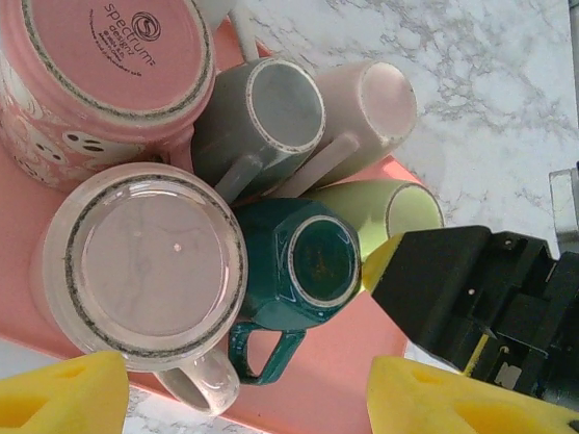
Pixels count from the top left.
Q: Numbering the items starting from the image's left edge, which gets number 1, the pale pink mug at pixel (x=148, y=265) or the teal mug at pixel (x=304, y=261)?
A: the pale pink mug
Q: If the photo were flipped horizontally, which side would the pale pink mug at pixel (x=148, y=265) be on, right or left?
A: right
